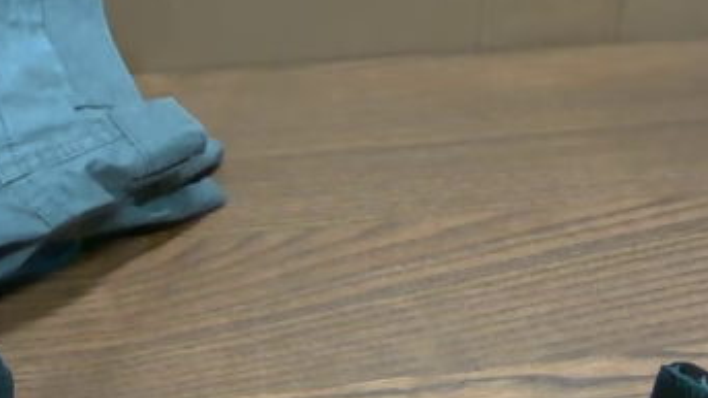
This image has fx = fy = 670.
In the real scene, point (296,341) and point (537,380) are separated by 114 millimetres, point to point.
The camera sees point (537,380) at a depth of 314 millimetres.
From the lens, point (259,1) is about 580 millimetres away.
